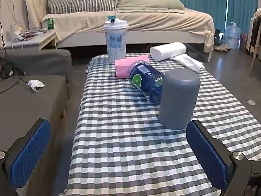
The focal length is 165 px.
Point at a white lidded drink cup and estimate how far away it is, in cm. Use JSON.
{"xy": [115, 40], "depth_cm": 55.6}
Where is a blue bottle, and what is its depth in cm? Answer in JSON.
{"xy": [147, 82], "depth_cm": 35.8}
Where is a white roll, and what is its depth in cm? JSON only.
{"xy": [167, 50], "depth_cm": 60.2}
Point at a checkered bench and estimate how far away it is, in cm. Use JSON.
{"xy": [137, 158], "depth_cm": 23.8}
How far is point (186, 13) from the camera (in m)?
1.688
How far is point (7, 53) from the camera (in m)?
0.935
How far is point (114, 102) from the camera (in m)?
0.377
